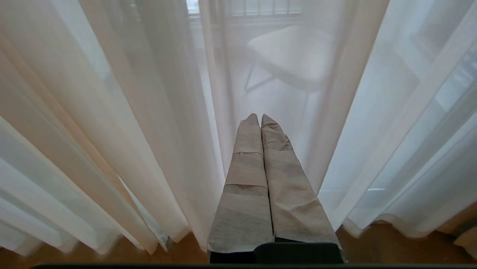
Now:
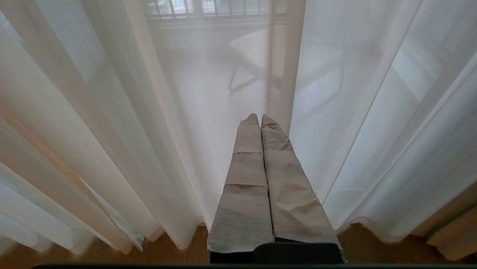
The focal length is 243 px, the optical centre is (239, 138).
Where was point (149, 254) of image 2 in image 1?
[173, 254]
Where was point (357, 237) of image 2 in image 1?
[380, 233]
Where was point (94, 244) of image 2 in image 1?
[118, 243]
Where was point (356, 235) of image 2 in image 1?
[379, 231]
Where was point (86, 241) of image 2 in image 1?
[111, 241]
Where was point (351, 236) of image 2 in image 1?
[373, 233]
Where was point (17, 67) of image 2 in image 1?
[74, 66]
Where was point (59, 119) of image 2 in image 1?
[106, 118]
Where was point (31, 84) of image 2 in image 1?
[84, 83]
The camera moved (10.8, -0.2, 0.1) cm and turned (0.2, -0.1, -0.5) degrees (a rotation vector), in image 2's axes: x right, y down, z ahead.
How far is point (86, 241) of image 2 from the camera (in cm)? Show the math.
Same point in image 1: (111, 241)
Lens distortion: small
Without the rotation = (111, 241) rotated by (-0.2, 0.1, 0.5) degrees = (110, 241)
Disparity in x = 110 − 86 = 24 px
Pixels from centre = 110 − 239 = -129 px
Depth = (focal length × move right − pixels from centre × move ahead) / disparity = (243 × 10.8 − (-129) × 0.1) / 24 = (2624.4 − (-12.9)) / 24 = 2637.3 / 24 = 109.9 cm
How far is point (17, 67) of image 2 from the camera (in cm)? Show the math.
Same point in image 1: (74, 66)
Lens distortion: small
Without the rotation = (74, 66) rotated by (-0.2, 0.1, 0.5) degrees = (75, 66)
Disparity in x = 75 − 17 = 58 px
Pixels from centre = 75 − 239 = -164 px
Depth = (focal length × move right − pixels from centre × move ahead) / disparity = (243 × 10.8 − (-164) × 0.1) / 58 = (2624.4 − (-16.4)) / 58 = 2640.8 / 58 = 45.5 cm
